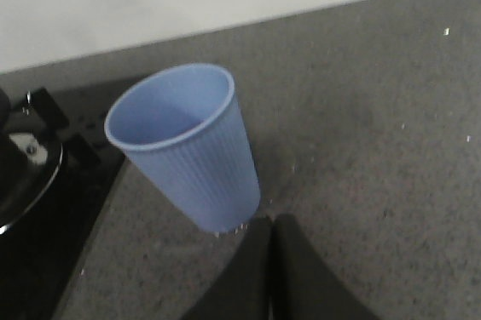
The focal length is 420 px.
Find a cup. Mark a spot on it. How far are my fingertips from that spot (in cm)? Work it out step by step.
Where the fingertips would meet: at (278, 247), depth ~ 11.7 cm
Cup: at (176, 125), depth ~ 30.1 cm
Forward = object depth - fingertip depth = 30.1 - 11.7 = 18.4 cm
Right of the fingertips ~ -7.2 cm
Down from the fingertips ~ -3.8 cm
Straight-line distance = sqrt(forward**2 + right**2 + down**2) = sqrt(18.4**2 + (-7.2)**2 + (-3.8)**2) = 20.1 cm
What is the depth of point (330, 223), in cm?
28.5
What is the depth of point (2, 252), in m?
0.337
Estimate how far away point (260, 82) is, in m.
0.437
